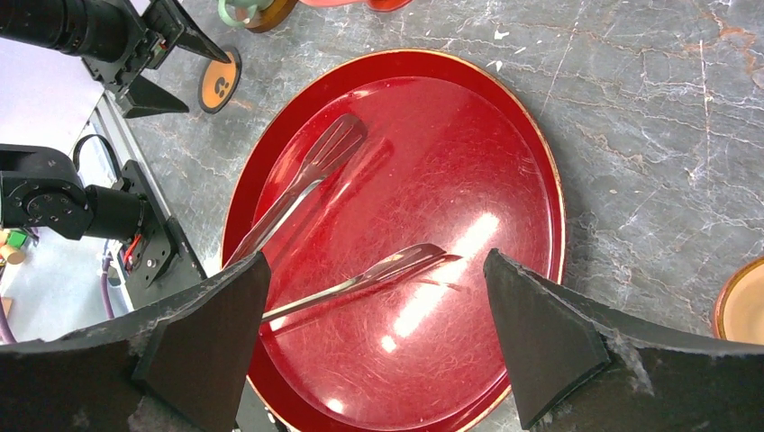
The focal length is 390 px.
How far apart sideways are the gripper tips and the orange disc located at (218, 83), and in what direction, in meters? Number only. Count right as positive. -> -0.198
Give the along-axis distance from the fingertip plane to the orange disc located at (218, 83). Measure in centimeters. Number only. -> 34.8
